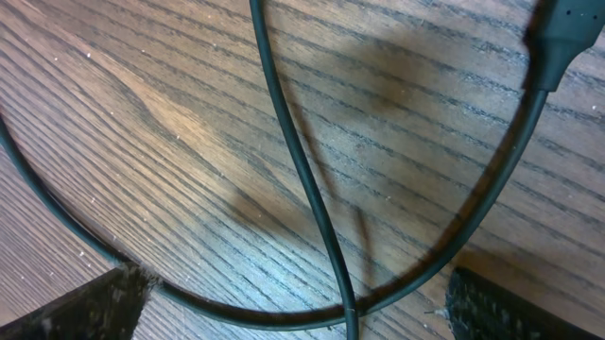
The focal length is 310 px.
in my own camera frame should I move up or down so I'm pointing straight at the plug
Up
To center the gripper on the plug, go left or right?
Right
